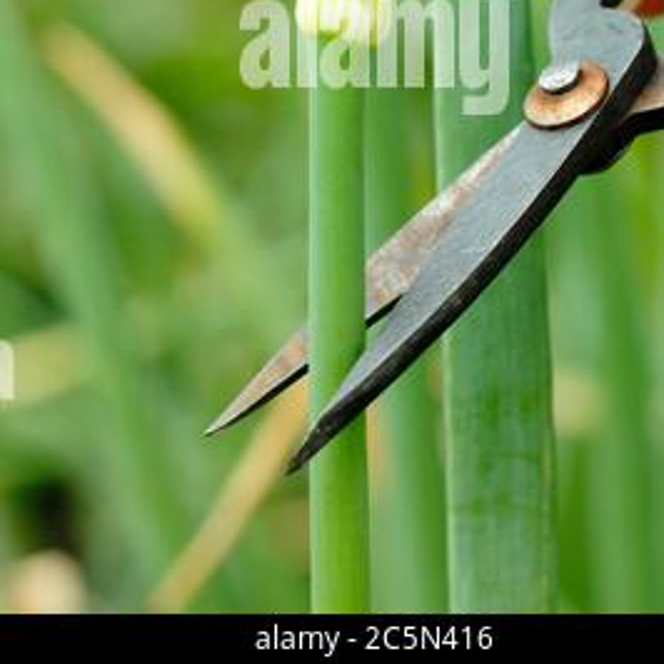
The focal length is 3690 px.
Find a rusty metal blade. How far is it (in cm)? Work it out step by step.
Pixel: (380, 283)
Opposite edges: (205, 433), (515, 133)
Size in pixels = √((515 − 205)² + (433 − 133)²) = 431 px
Real size ≈ 4.6 cm
Depth = focal length × real size / size in pixels = 3690 × 4.6 / 431 = 39.4 cm
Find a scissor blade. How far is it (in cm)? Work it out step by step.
Pixel: (463, 263)
Opposite edges: (290, 470), (592, 116)
Size in pixels = √((592 − 290)² + (470 − 116)²) = 465 px
Real size ≈ 4.9 cm
Depth = focal length × real size / size in pixels = 3690 × 4.9 / 465 = 38.9 cm
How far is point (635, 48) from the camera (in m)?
0.408
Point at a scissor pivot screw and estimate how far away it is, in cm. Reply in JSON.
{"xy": [565, 93], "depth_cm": 40.4}
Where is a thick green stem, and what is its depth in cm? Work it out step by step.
Pixel: (335, 345)
Opposite edges: (335, 91), (340, 610)
Size in pixels = √((340 − 335)² + (610 − 91)²) = 519 px
Real size ≈ 5.4 cm
Depth = focal length × real size / size in pixels = 3690 × 5.4 / 519 = 38.4 cm
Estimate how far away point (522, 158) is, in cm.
39.7
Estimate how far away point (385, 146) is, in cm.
50.0
